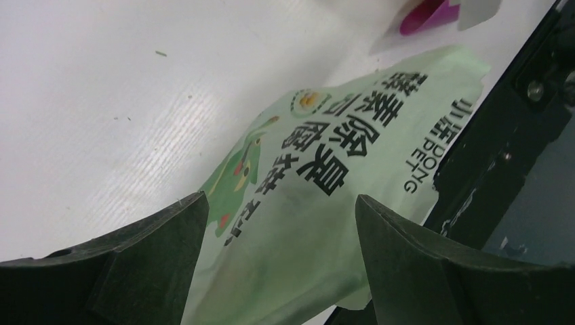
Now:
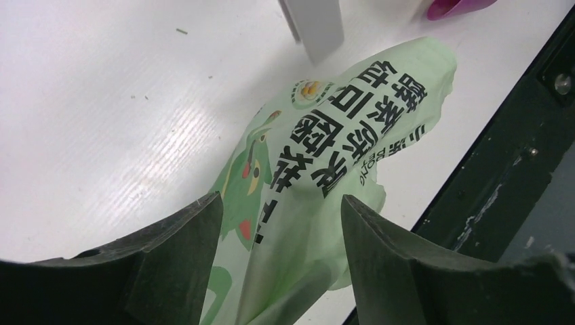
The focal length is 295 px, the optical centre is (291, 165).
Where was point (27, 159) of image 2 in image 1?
[16, 181]
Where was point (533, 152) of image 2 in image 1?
[507, 156]
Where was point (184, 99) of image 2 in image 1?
[165, 119]
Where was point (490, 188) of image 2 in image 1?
[465, 193]
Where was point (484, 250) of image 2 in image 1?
hidden
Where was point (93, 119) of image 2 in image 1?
[79, 141]
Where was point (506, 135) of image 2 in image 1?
[481, 141]
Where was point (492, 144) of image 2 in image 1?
[467, 150]
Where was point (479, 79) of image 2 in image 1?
hidden
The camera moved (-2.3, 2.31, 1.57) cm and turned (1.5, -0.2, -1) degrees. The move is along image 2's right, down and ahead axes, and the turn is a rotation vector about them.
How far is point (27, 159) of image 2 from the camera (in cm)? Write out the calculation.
In image 1: (16, 181)
Lens distortion: small
With the camera's turn undone = (16, 181) rotated by (-1.5, 0.2, 1) degrees = (17, 184)
Disparity in y = 184 - 159 = 25 px
Pixels from centre = 184 - 165 = 19 px
Depth = (focal length * move down - pixels from centre * move ahead) / disparity = (295 * 2.31 - 19 * 1.57) / 25 = (681.45 - 29.83) / 25 = 651.62 / 25 = 26.1 cm
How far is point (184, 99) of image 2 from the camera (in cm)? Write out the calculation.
In image 1: (165, 119)
Lens distortion: small
With the camera's turn undone = (165, 119) rotated by (-1.5, 0.2, 1) degrees = (167, 125)
Disparity in y = 125 - 99 = 26 px
Pixels from centre = 125 - 165 = -40 px
Depth = (focal length * move down - pixels from centre * move ahead) / disparity = (295 * 2.31 - (-40) * 1.57) / 26 = (681.45 - (-62.8)) / 26 = 744.25 / 26 = 28.6 cm
